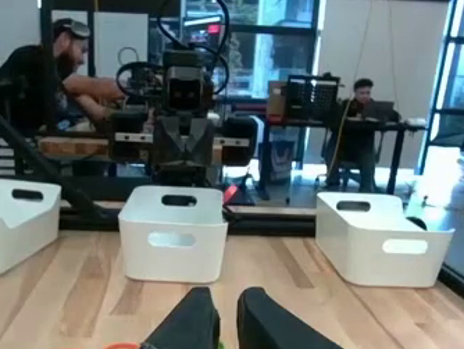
Should the gripper move right or left so that it ends up farther from the baskets located at [175, 228]? Answer: right
Measured from the narrow slit located at [227, 299], is the baskets located at [175, 228] up or down in the camera frame? Answer: up
